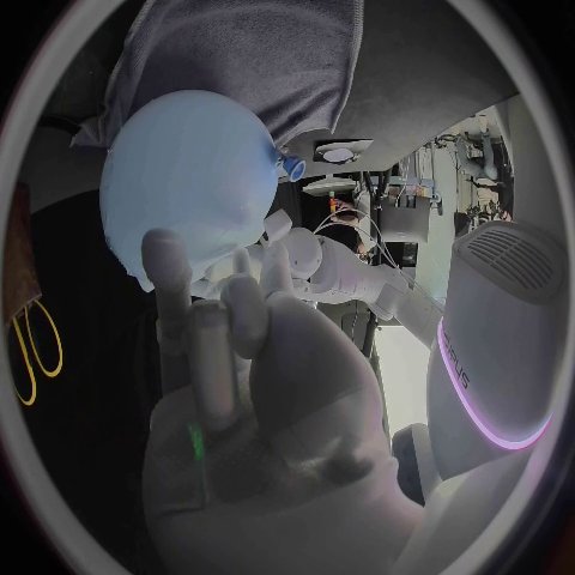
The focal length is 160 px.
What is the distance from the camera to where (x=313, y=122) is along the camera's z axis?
20.7cm

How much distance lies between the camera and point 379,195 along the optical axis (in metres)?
0.667

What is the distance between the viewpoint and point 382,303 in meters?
0.386

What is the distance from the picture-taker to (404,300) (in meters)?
0.370

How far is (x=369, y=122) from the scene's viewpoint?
0.668 feet

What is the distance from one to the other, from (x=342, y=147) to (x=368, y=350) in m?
0.612

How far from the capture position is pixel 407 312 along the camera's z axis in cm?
36.2

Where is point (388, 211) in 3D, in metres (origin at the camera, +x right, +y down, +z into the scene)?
(0.874, -0.499, 1.108)

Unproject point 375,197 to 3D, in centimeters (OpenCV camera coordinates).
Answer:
(46.5, -36.2, 68.4)

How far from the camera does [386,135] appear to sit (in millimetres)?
241

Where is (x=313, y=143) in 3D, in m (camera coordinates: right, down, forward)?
(0.066, -0.250, 0.293)

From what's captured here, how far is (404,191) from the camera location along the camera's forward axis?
1011 mm

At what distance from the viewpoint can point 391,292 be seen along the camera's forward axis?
376 millimetres
